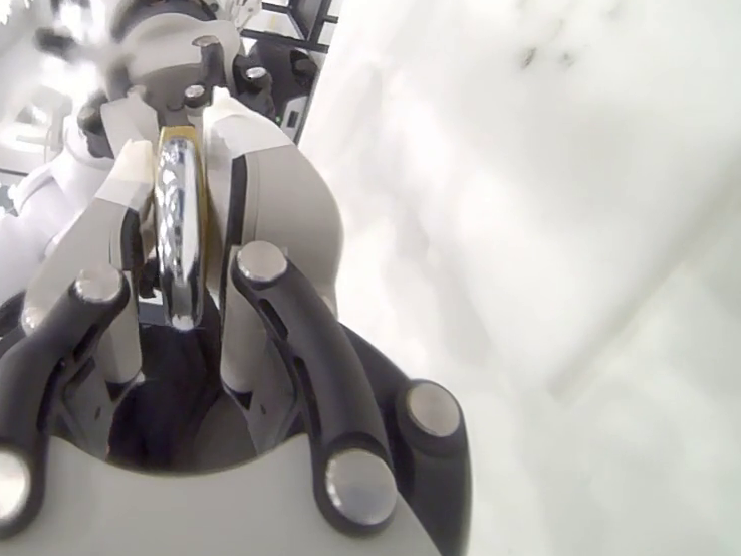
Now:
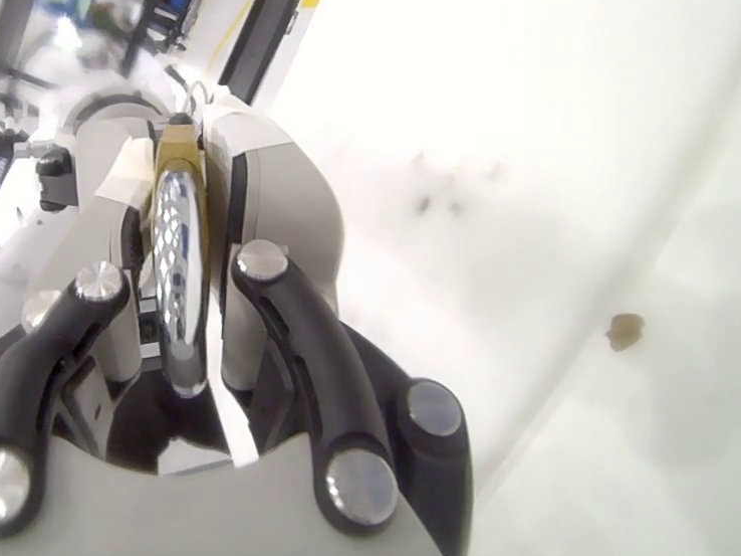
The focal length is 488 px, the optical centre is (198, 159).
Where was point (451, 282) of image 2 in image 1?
[558, 146]
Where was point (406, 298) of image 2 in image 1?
[506, 167]
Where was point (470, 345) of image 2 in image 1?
[578, 217]
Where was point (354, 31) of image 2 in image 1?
out of view
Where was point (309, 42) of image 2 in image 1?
out of view
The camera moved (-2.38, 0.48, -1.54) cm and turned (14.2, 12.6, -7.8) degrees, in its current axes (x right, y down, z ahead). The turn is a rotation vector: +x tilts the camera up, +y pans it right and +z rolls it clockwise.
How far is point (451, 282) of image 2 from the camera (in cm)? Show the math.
In image 1: (558, 146)
Lens distortion: too large to triangulate
Depth ~ 24.1 cm
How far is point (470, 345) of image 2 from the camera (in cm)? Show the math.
In image 1: (578, 217)
Lens distortion: too large to triangulate
Depth ~ 21.9 cm
